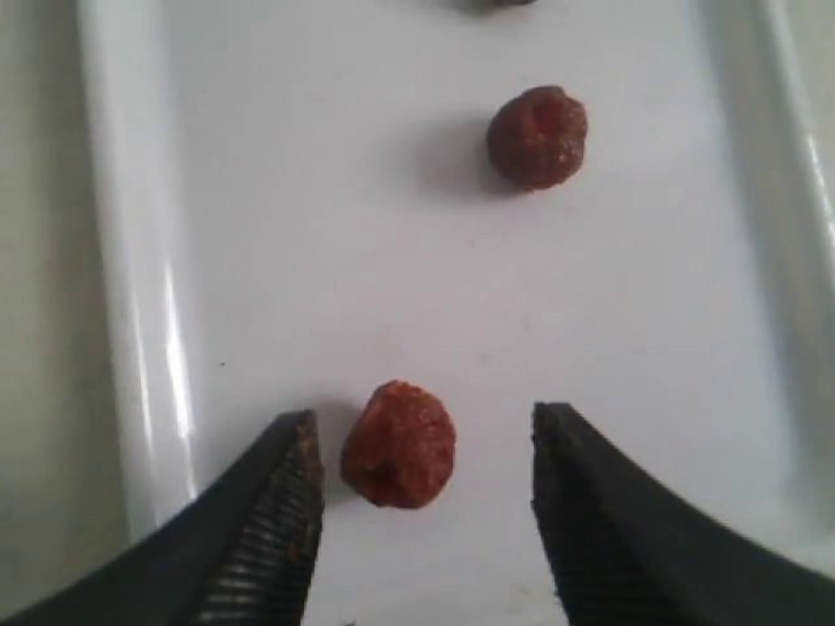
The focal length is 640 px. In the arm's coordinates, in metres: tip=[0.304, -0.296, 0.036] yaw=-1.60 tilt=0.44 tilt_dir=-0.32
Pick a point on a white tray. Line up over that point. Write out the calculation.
White tray: at (317, 241)
Spot straight below the gripper: (405, 427)
Gap right in the picture ≈ -0.021 m
Gap up in the picture ≈ 0.046 m
Picture right, in the arm's axes = (cos(yaw), sin(yaw)) = (cos(-1.60), sin(-1.60)) = (-0.029, -1.000)
Picture up, in the arm's axes = (-sin(yaw), cos(yaw)) = (1.000, -0.029)
Move = gap right · picture right + gap up · picture up = -0.021 · (-0.029, -1.000) + 0.046 · (1.000, -0.029) = (0.047, 0.020) m
Target = tip + move = (0.304, -0.296) + (0.047, 0.020) = (0.351, -0.276) m
Distance to move = √(0.047² + 0.020²) = 0.051 m
Lined up already (within 0.02 m)? 0.051 ≥ 0.02, so no
